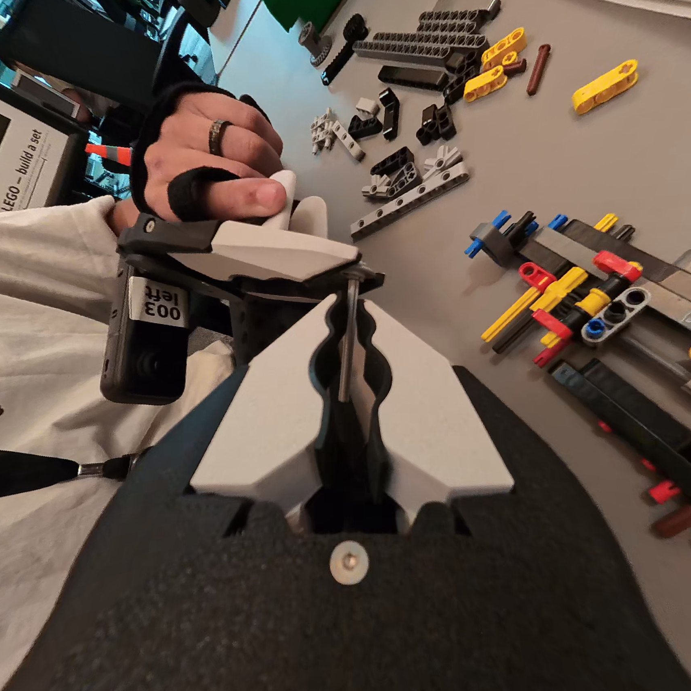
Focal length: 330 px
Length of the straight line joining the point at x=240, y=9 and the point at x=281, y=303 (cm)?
Just about 60.0 cm.

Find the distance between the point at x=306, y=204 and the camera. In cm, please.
Somewhere near 18.6 cm.

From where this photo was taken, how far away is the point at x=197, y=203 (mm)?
I'd estimate 156 mm.

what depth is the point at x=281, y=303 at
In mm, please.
Somewhere near 252 mm.

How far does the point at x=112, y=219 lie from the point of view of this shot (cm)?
37.2 cm, roughly.

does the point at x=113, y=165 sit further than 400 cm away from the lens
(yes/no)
no

